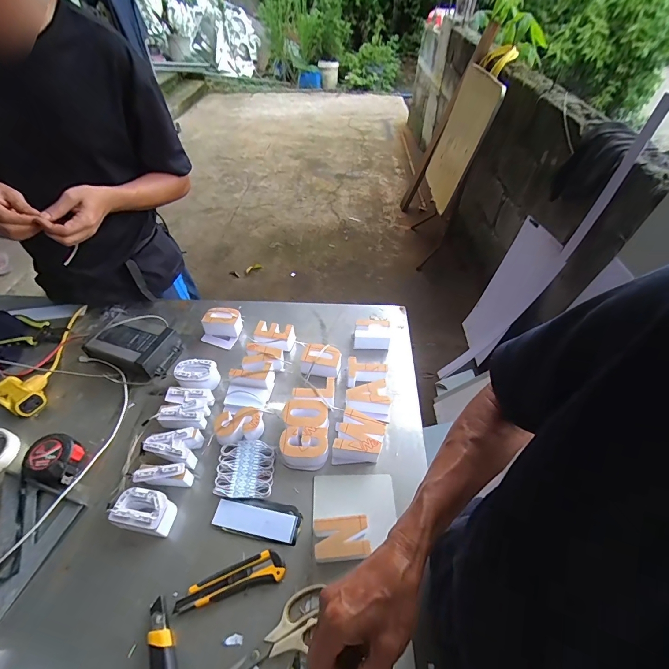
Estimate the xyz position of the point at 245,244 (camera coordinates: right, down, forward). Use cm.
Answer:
(-62.3, -62.9, 238.7)

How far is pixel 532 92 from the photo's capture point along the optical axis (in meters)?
1.613

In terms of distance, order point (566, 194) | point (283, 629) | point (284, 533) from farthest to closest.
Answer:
point (566, 194)
point (284, 533)
point (283, 629)

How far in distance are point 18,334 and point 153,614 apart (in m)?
0.723

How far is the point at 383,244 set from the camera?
7.969 feet

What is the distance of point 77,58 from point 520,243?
1.602 meters

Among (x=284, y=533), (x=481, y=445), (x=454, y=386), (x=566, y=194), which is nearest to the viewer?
(x=481, y=445)

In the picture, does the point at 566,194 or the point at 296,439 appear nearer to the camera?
the point at 296,439

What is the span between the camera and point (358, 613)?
11.04 inches

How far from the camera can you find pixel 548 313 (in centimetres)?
133.8

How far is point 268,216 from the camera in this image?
261.4 cm

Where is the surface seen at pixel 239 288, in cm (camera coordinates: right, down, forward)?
(-60.4, -29.1, 216.4)

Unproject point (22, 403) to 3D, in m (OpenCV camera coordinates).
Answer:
(-0.622, 0.137, 0.682)

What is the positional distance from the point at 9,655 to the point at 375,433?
59.9 centimetres

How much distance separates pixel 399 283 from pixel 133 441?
1.773m

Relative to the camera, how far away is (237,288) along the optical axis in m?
2.165

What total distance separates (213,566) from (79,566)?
0.211m

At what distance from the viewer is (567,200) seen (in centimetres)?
127.6

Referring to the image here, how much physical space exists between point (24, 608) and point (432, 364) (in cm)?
157.4

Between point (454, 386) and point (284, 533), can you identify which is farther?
point (454, 386)

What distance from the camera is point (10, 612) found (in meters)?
0.492

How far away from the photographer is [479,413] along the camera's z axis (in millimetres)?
412

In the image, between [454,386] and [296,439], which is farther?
[454,386]
